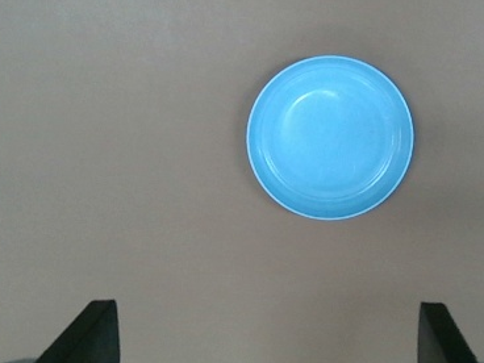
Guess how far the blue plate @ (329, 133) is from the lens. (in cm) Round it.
63cm
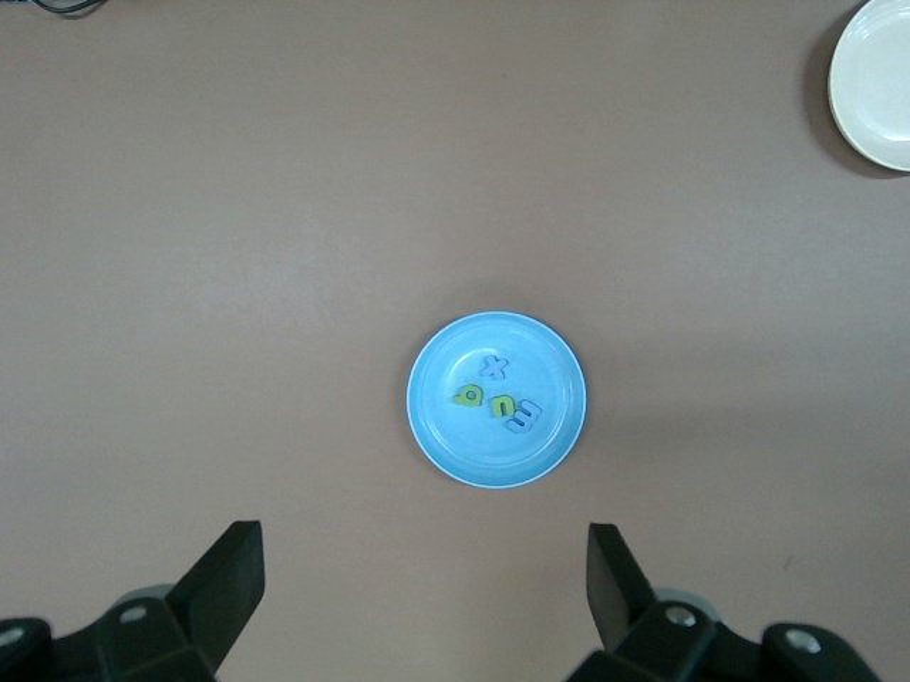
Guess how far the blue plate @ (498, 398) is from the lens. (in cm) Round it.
63cm
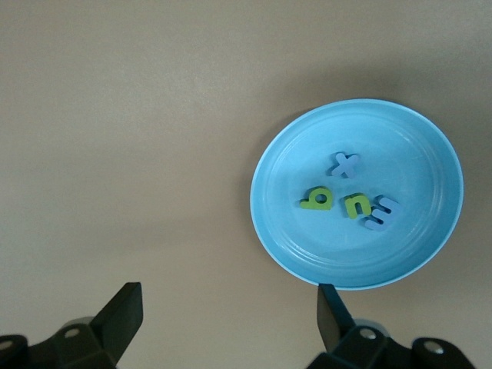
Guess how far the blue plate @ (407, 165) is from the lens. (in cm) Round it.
29cm
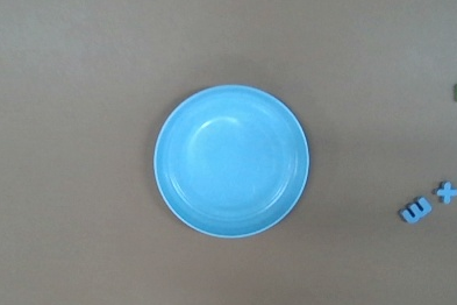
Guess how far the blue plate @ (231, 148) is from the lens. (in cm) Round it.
60cm
